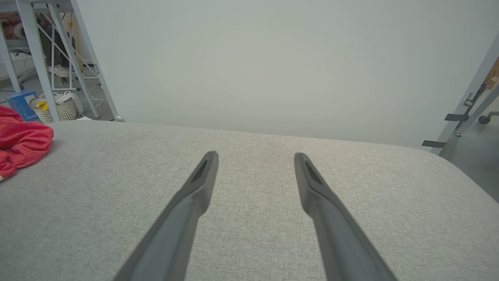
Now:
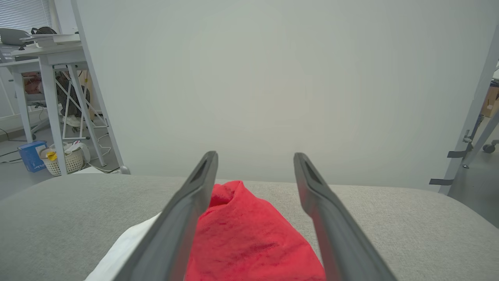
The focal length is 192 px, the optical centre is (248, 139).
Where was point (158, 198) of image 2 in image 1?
[155, 143]
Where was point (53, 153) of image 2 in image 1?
[44, 103]
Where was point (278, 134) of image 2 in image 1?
[278, 88]
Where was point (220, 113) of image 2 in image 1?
[218, 62]
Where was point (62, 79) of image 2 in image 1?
[44, 22]
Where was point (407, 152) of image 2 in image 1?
[406, 112]
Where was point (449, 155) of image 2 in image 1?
[446, 118]
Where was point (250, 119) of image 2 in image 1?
[250, 70]
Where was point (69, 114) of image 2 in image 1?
[56, 64]
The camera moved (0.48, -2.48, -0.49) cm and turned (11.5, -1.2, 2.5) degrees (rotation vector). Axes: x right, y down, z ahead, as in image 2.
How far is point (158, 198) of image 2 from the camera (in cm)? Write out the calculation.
Same point in image 1: (155, 143)
Lens distortion: small
Without the rotation = (155, 143) rotated by (-11.5, 1.2, -2.5) degrees = (159, 186)
Shift in y = 186 - 198 = -12 px
Pixels from centre = 186 - 139 = 47 px
Depth = (focal length × move down - pixels from centre × move ahead) / shift = (192 × (-2.48) - 47 × (-0.49)) / (-12) = (-476.16 - (-23.03)) / (-12) = -453.13 / (-12) = 37.8 cm
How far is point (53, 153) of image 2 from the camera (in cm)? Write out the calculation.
Same point in image 1: (44, 103)
Lens distortion: too large to triangulate
Depth by eye ≈ 108.0 cm
